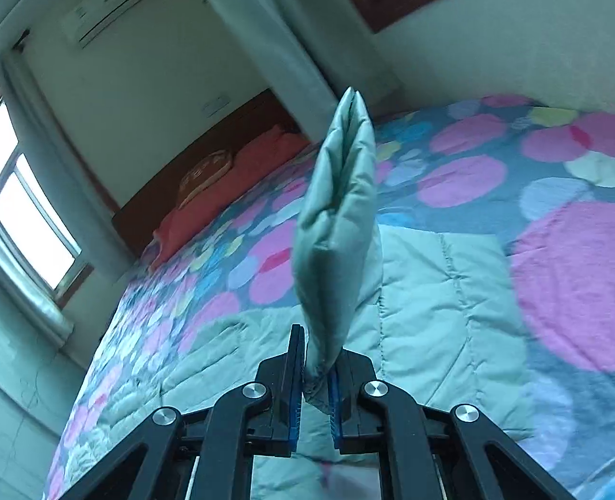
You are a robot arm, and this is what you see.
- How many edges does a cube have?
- 12 edges
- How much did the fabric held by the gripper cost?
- Can't tell from the photo.
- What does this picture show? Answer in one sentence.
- A gripper is holding up a pale green cloth over a bed with a colorful dotted cover in a bedroom.
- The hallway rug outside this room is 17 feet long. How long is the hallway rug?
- The hallway rug is 17 feet long.
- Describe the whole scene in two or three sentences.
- A two-fingered black gripper pinches a pale green piece of fabric and lifts part of it into a peak above a bed. The bed has a blue cover with pink, white and yellow round patches, and something reddish lies near the wooden headboard. A bright window with curtains is on the left, and the view is tilted.
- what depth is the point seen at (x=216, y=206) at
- 1.28m
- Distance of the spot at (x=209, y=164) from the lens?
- 1.34m
